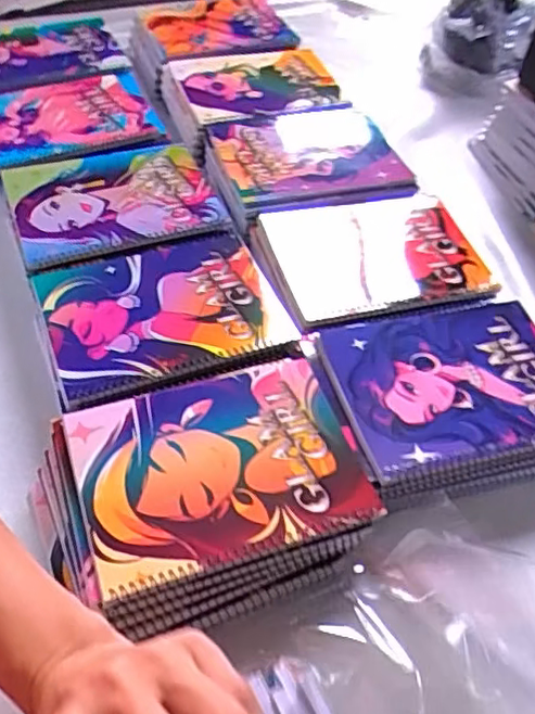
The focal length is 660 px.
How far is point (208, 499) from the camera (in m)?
0.464
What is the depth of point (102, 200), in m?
0.664
